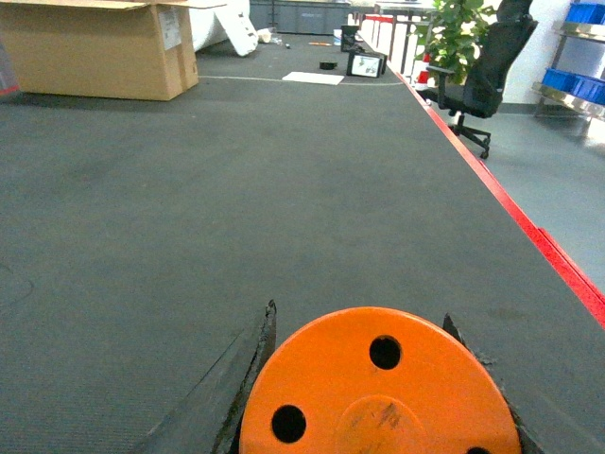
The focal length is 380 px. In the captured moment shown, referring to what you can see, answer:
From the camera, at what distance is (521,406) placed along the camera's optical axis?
65 mm

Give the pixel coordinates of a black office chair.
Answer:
[482,79]

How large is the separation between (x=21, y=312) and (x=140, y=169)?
0.381 metres

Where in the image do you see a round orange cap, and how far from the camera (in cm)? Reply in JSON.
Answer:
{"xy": [378, 398], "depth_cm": 6.7}

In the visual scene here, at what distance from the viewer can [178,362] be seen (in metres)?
0.361

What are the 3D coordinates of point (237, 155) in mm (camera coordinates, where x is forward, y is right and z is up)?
(806, -147, 170)

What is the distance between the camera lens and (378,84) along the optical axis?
1.415m

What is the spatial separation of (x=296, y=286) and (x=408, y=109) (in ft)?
2.902

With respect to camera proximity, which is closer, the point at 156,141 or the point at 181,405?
the point at 181,405

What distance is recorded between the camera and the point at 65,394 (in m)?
0.330

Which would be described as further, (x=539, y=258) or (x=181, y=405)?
(x=539, y=258)

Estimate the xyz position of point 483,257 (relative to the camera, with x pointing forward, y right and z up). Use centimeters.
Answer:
(52.6, 24.5, -3.0)

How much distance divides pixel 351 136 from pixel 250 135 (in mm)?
246

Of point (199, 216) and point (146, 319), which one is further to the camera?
point (199, 216)

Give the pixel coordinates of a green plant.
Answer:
[454,28]

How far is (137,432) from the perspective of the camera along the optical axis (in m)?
0.305

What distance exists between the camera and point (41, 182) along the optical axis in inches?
26.28

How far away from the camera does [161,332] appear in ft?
1.281

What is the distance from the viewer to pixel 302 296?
443 millimetres

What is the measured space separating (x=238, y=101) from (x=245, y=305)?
873 mm
